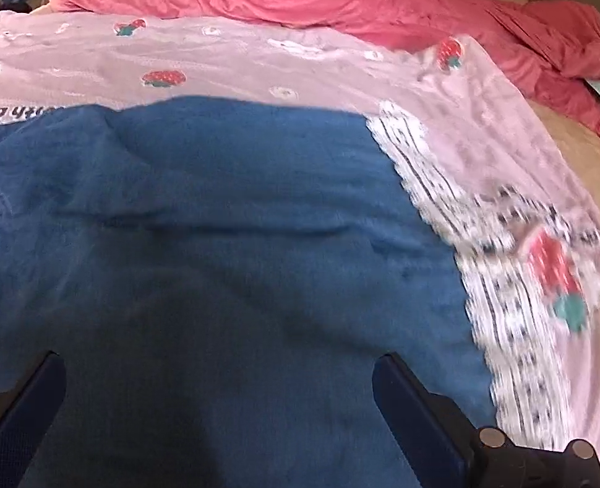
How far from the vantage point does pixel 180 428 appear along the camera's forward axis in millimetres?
146

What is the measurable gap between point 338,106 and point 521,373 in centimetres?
34.4

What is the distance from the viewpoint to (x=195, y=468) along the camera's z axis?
138 millimetres

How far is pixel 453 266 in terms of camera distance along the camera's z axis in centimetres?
24.6

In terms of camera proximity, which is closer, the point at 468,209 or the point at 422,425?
the point at 422,425

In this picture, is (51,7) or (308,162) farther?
(51,7)

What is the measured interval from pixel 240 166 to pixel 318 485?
0.24 m

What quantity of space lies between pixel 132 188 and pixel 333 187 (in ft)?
0.51

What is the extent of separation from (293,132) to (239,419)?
0.885 ft

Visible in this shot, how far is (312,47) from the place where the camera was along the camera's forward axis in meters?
0.59

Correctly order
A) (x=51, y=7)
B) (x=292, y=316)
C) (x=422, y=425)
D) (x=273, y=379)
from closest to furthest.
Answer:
(x=422, y=425), (x=273, y=379), (x=292, y=316), (x=51, y=7)

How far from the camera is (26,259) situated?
0.18m

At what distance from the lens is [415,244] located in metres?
0.26

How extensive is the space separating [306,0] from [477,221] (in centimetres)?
66.0

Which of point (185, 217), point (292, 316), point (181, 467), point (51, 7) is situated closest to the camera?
point (181, 467)

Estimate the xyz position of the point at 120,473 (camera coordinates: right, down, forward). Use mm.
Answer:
(-72, 100, 128)

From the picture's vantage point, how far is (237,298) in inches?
7.48

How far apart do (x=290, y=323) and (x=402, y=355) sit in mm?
63

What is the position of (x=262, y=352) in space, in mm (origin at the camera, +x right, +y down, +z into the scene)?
(-17, 52, 176)

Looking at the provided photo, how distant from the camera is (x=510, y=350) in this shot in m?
0.21

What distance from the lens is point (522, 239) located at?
11.32 inches

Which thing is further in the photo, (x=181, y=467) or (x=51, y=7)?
(x=51, y=7)

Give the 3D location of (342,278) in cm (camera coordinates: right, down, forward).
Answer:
(2.5, 1.9, 21.7)
